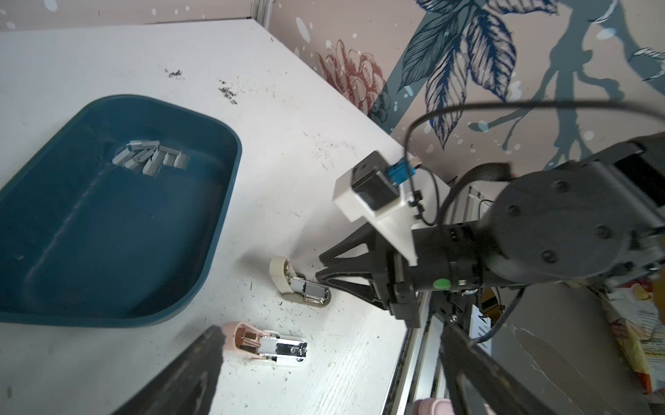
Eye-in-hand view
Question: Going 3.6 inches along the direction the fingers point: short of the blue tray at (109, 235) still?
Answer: yes

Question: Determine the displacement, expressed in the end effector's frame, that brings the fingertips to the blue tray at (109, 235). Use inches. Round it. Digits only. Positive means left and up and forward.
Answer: 9, -2, 6

